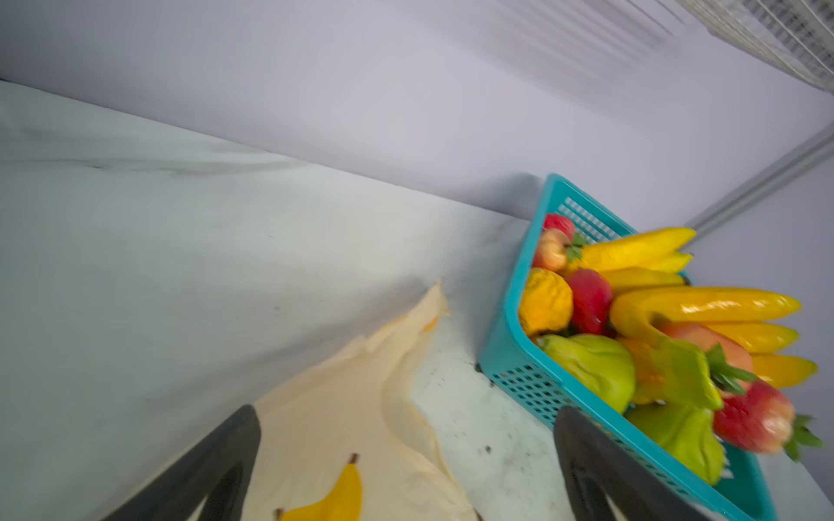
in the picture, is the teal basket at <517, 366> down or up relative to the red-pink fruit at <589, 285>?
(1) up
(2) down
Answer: (2) down
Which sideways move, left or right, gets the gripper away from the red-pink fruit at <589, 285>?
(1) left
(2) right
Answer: (1) left
